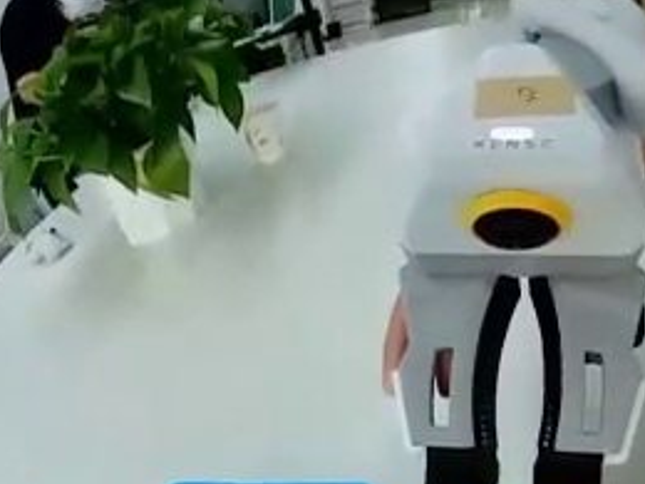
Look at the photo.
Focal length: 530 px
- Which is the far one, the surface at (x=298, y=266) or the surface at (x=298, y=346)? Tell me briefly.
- Probably the surface at (x=298, y=266).
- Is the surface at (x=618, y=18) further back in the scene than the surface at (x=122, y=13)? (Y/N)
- N
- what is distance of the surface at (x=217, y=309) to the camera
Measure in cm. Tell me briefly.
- 48.9 cm, roughly.
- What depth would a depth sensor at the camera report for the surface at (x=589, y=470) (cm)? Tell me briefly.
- Roughly 13.4 cm from the viewpoint.
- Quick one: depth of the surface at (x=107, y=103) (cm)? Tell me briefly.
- 54.5 cm, roughly.
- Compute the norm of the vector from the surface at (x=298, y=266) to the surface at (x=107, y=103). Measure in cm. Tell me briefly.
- About 29.1 cm apart.
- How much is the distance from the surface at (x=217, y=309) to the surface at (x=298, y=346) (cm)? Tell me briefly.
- 12.5 cm
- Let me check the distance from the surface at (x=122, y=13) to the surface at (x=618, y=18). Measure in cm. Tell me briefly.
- Approximately 62.3 cm.
